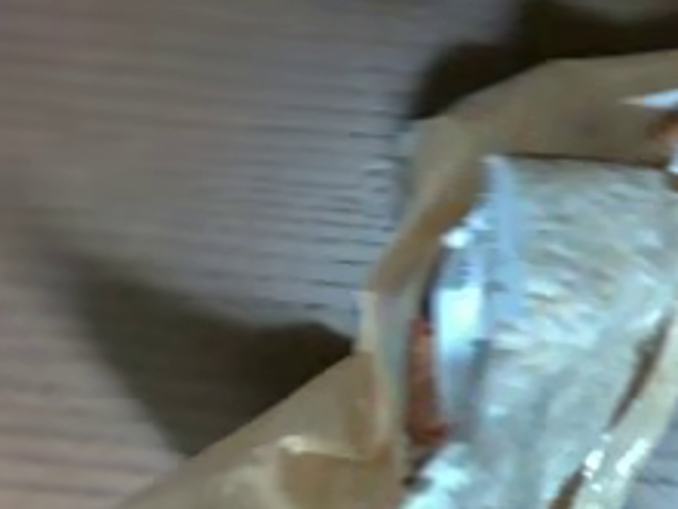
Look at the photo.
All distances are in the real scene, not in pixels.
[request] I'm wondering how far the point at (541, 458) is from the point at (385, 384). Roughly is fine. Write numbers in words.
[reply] three centimetres
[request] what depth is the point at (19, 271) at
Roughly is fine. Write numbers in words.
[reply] twenty-three centimetres
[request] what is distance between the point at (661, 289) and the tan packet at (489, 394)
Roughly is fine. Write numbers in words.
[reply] four centimetres
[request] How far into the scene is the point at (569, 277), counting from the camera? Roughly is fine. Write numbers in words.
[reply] fifteen centimetres
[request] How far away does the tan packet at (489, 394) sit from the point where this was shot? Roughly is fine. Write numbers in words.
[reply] fifteen centimetres
